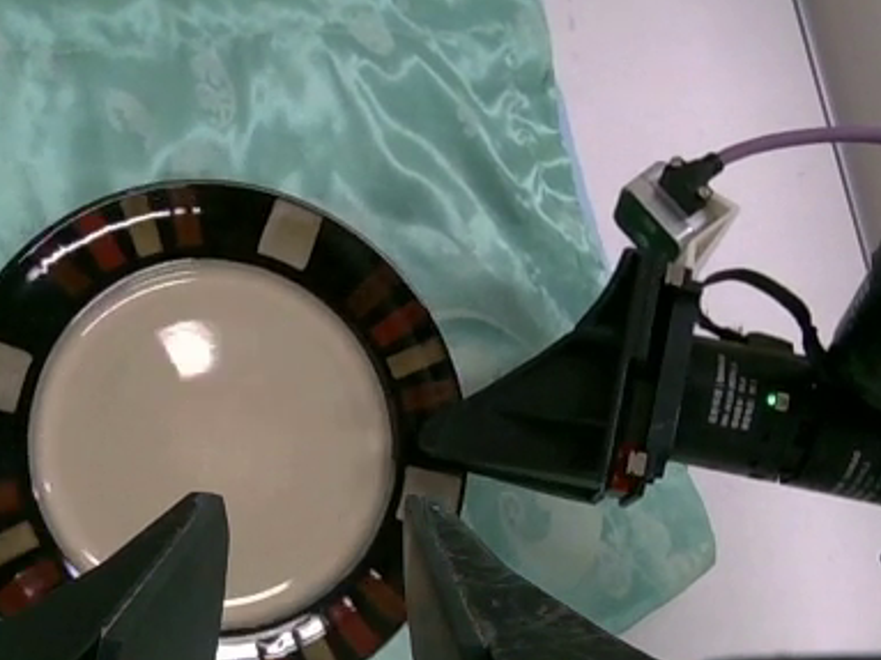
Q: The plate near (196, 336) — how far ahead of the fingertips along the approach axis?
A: 19.7 cm.
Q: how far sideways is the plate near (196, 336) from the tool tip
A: 5.9 cm left.
